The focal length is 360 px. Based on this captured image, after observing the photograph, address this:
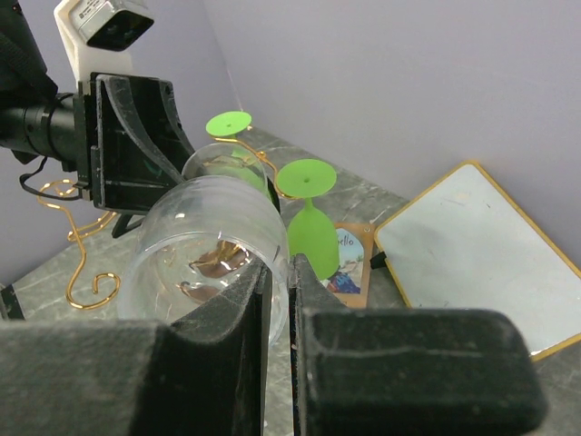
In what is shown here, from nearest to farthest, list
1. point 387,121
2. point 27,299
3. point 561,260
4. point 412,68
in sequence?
point 561,260 < point 412,68 < point 387,121 < point 27,299

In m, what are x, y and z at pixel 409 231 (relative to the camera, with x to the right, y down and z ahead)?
(0.191, 0.027, 0.606)

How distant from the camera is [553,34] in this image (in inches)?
15.66

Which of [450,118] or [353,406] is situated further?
[450,118]

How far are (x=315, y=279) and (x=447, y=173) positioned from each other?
585mm

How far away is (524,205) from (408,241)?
0.184m

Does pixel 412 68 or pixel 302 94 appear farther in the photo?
pixel 302 94

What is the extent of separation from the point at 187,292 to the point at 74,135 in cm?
18.7

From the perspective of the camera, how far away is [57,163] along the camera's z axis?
0.763 m

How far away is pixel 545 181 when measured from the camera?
50.5 centimetres

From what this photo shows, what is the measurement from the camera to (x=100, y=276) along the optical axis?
2.428ft

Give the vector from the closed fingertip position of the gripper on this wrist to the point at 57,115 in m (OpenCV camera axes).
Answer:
(-0.186, -0.095, 0.130)

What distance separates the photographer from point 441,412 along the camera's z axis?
0.030 meters

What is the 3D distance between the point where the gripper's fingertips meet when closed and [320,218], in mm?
344

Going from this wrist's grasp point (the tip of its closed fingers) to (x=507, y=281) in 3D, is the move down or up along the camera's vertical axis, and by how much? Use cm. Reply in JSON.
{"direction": "down", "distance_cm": 7.0}

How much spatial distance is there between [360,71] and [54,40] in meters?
0.579

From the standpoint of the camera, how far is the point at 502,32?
1.421 feet

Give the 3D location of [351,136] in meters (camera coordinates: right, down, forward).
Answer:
(0.116, -0.167, 0.758)

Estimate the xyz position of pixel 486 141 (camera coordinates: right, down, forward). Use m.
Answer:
(0.286, -0.112, 0.537)

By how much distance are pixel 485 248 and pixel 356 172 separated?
0.370 m

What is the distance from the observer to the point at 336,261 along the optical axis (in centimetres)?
53.2

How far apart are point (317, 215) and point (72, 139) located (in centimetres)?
29.9

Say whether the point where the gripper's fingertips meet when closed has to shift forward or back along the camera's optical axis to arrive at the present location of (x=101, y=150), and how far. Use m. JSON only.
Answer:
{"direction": "forward", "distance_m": 0.110}

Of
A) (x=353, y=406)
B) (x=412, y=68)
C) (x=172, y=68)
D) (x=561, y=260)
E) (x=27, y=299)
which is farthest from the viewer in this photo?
(x=172, y=68)

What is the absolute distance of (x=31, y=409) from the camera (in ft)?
0.095

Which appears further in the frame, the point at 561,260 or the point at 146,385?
the point at 561,260

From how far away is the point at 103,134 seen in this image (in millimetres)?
257
